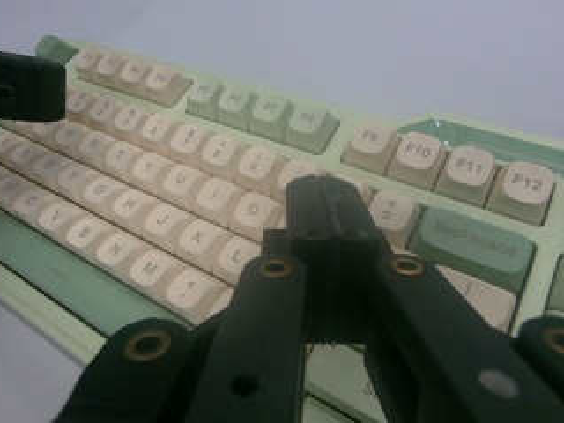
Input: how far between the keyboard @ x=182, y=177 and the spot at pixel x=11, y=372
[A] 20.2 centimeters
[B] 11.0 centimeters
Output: B
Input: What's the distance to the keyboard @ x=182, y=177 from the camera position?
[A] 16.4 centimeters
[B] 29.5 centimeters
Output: A
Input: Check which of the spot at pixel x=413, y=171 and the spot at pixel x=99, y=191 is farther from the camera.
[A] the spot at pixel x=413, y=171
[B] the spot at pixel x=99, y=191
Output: B
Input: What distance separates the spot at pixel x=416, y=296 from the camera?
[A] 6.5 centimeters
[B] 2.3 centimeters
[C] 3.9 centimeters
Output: A
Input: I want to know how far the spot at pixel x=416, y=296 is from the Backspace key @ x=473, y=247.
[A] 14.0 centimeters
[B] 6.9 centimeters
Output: B
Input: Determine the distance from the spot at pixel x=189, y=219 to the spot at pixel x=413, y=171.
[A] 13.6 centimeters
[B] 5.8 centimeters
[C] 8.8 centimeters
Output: C
